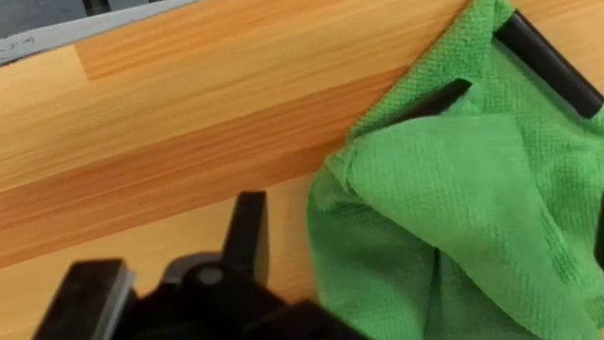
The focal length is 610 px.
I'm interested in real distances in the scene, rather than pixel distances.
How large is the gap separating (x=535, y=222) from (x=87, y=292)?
0.18m

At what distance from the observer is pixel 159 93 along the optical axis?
0.25 meters

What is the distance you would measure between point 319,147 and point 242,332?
6.64 inches

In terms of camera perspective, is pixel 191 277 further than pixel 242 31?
No

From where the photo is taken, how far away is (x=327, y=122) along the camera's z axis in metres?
0.26

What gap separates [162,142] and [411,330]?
133mm

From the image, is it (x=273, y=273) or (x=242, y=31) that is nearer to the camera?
(x=242, y=31)

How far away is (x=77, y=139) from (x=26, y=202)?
38mm

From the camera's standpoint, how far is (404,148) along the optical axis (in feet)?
0.73

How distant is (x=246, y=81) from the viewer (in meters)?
0.25

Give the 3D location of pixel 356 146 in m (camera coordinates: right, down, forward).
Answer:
(0.020, -0.009, 0.225)

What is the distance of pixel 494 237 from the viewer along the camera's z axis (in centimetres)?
22.8

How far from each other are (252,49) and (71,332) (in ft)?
0.54

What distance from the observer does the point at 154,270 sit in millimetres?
281

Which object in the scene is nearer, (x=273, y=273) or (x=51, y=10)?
(x=273, y=273)

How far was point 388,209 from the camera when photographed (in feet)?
0.73

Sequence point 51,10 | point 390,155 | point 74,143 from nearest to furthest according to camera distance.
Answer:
point 390,155
point 74,143
point 51,10

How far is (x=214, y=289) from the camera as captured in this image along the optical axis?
0.11m

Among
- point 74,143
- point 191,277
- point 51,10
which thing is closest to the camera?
point 191,277

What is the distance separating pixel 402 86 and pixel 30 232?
0.17 m

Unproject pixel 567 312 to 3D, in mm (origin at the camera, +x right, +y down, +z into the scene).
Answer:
(102, 54, 231)

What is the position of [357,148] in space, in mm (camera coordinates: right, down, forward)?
(21, -8, 224)

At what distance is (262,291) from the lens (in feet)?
0.36
